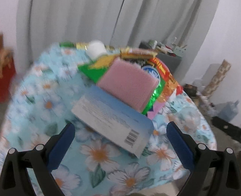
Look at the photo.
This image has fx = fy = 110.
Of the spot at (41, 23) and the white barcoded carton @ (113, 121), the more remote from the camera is the spot at (41, 23).
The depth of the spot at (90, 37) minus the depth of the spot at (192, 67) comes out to -350 millimeters.
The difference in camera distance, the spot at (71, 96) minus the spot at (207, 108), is -1057 millimeters.
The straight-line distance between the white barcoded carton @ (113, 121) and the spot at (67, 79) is 187 millimeters.
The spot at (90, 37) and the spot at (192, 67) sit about 1431 millimeters from each other.
